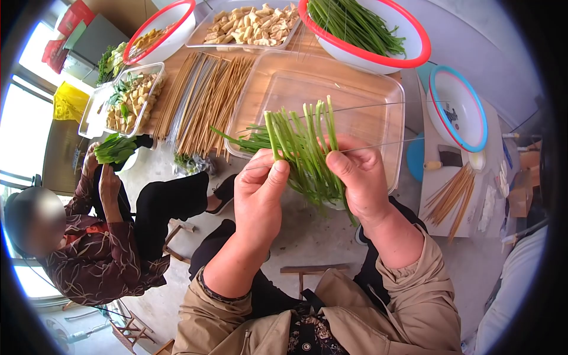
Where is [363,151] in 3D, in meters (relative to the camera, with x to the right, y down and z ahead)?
(0.104, -0.022, 0.199)

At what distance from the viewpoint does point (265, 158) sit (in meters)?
0.216

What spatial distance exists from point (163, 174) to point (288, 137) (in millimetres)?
1080

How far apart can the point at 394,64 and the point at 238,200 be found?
1.311ft

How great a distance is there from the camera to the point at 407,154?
726mm

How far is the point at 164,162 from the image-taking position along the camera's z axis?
0.988 metres

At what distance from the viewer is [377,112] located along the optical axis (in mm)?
372

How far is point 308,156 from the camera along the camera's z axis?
0.204 metres

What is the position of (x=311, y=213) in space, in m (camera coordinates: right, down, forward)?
(0.165, 0.198, 0.819)

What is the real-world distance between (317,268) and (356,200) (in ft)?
2.359

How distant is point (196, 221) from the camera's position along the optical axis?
0.906 m

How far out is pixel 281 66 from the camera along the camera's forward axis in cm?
43.0

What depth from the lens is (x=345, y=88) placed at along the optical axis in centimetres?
39.5

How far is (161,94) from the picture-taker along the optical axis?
1.594 ft

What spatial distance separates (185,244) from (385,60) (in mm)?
1153

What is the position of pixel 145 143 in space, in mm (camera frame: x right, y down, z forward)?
(-697, -144, 777)
